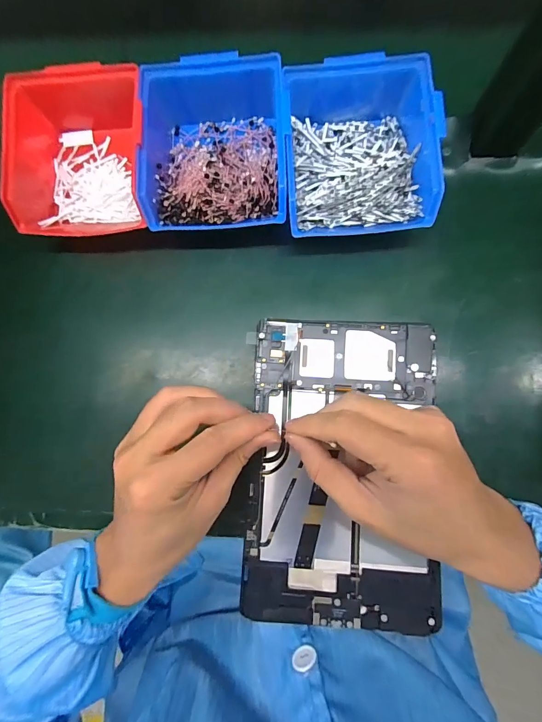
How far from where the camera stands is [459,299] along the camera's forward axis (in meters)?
0.339

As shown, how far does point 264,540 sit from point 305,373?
0.140 meters

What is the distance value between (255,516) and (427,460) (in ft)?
0.533

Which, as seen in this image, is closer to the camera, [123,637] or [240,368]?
[240,368]

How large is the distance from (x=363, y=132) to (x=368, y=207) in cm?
8.5

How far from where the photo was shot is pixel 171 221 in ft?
1.058

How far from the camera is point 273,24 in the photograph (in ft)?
3.064

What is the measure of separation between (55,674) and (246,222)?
355 mm

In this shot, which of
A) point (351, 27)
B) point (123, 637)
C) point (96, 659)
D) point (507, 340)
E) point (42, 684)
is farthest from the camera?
point (351, 27)

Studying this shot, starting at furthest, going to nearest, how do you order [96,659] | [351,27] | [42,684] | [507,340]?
1. [351,27]
2. [507,340]
3. [96,659]
4. [42,684]

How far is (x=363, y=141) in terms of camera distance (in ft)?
1.125

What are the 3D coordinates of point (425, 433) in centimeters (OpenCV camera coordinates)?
(8.3, 3.9, 19.5)

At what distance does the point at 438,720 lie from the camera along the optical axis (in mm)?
243

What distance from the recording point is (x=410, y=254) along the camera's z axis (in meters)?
0.344

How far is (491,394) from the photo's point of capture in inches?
12.43

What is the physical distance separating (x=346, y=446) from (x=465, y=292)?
0.226 meters

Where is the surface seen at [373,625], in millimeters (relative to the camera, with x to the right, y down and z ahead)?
(79, 202, 277)

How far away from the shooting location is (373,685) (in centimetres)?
26.4

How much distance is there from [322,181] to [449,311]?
168 millimetres

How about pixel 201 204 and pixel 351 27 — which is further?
pixel 351 27

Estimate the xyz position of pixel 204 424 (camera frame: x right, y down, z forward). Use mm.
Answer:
(-42, 40, 228)

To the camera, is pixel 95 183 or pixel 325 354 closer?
pixel 325 354

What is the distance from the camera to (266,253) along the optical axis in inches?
13.72
